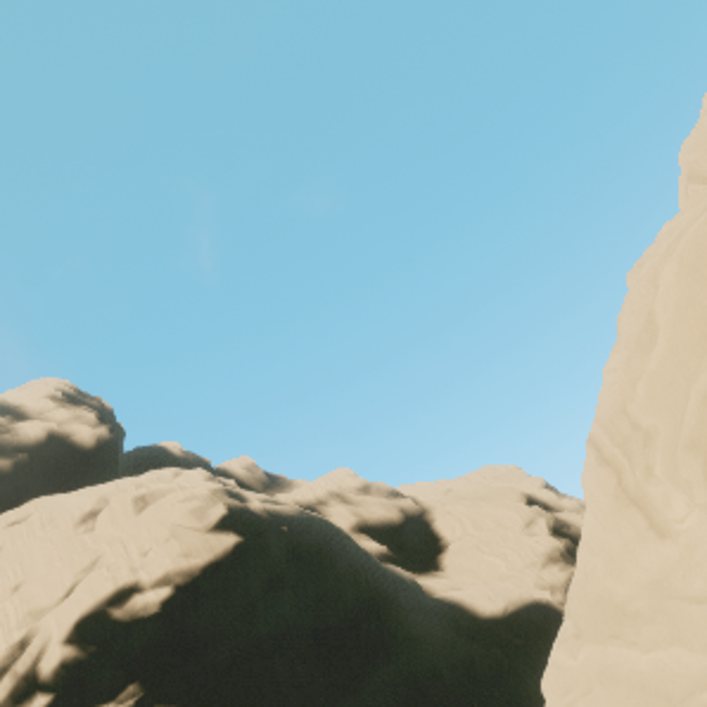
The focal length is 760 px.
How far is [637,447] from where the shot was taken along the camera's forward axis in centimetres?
2824

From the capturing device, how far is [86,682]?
4308 centimetres

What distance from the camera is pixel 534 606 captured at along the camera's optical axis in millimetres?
74417

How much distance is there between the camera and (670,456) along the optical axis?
26.1 metres

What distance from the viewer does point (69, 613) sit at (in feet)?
145

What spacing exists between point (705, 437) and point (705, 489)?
1614 millimetres

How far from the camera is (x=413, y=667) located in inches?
2334

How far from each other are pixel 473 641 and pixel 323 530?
725 inches

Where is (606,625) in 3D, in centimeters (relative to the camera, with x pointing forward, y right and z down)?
(2672, 873, 971)

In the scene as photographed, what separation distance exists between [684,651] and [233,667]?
31.1 meters

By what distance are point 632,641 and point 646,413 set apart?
778 cm

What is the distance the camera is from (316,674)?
51.5m

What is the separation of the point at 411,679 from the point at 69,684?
27.2 meters

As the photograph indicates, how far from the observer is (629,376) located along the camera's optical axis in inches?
1129

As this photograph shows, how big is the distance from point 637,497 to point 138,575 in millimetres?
32506

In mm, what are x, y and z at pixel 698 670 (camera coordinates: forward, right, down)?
(23426, 10444, 9858)

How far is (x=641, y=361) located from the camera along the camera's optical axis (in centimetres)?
2839

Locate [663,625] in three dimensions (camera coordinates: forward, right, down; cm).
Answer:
(2503, 997, 904)
